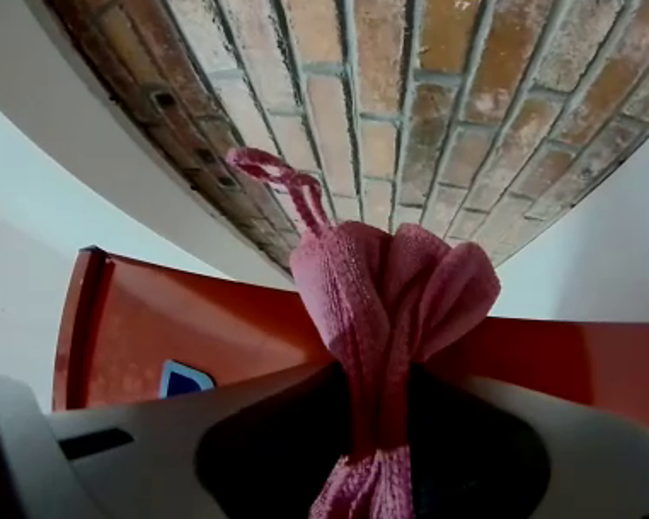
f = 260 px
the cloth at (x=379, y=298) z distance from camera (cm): 9.9
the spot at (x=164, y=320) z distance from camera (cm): 15.1
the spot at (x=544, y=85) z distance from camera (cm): 15.7
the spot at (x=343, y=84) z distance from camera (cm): 23.7
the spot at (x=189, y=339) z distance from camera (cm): 14.3
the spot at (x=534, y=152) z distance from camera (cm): 23.7
